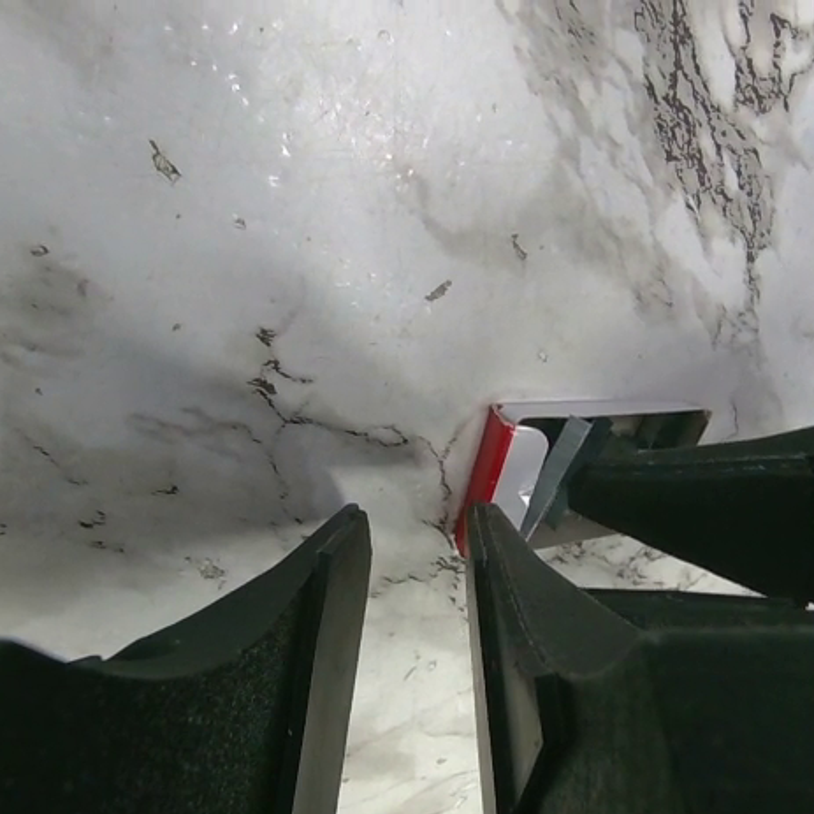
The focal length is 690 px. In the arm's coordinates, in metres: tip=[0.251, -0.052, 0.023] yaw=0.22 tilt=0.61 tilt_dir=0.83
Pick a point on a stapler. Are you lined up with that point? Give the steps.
Stapler: pixel (500, 472)
Going straight down, the gripper lands at: (391, 488)
Offset right in the image ~ 0.023 m
Offset up in the image ~ 0.003 m
Image right, in the arm's axes = (cos(yaw), sin(yaw)) = (cos(0.22), sin(0.22)) = (0.976, 0.218)
Image up, in the arm's axes = (-sin(yaw), cos(yaw)) = (-0.218, 0.976)
Move = offset right * image right + offset up * image up = 0.023 * (0.976, 0.218) + 0.003 * (-0.218, 0.976) = (0.022, 0.008) m
Goal = tip + move = (0.251, -0.052) + (0.022, 0.008) = (0.273, -0.044) m
Distance to move = sqrt(0.022**2 + 0.008**2) = 0.023 m
Lined up (within 0.02 m)? 0.023 >= 0.02, so no
